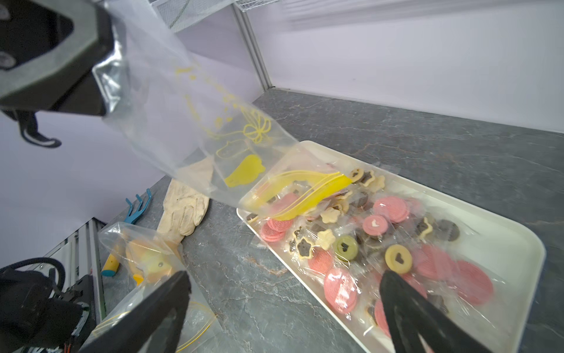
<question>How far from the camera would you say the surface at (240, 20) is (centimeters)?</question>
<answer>67.8</answer>
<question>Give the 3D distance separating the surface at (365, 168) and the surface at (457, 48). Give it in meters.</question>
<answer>0.250</answer>
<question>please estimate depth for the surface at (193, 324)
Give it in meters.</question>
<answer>0.313</answer>
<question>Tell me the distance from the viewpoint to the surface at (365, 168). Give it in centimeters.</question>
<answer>37.4</answer>
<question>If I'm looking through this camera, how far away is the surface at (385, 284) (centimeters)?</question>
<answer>8.8</answer>
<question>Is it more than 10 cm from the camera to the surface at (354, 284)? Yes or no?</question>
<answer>Yes</answer>
